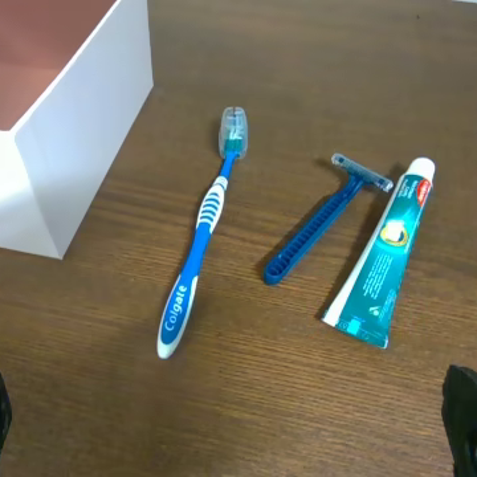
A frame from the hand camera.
Is the blue razor near (313, 231) to be moved right or left in the image to line up with the gripper, which stays still?

left

Does the distance from the fingertips to the blue toothbrush near (203, 236), in a straight line, come to more than 94 millimetres? Yes or no?

Yes.

Across the image, toward the blue razor near (313, 231), which way does the toothpaste tube near (387, 256) need to go? Left or right?

left

Would the fingertips overshoot the level of the toothpaste tube near (387, 256) were the gripper moved 300 millimetres forward along its axis? Yes or no?

Yes.

